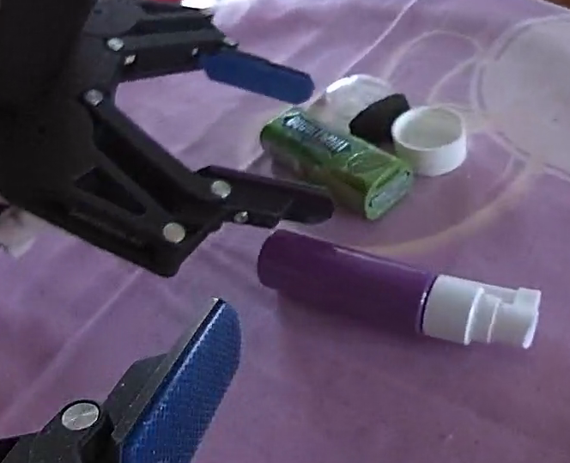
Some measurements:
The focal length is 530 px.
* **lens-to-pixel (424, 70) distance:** 31 cm
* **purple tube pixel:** (391, 292)
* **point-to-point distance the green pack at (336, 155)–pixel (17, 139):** 14 cm
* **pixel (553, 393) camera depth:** 16 cm
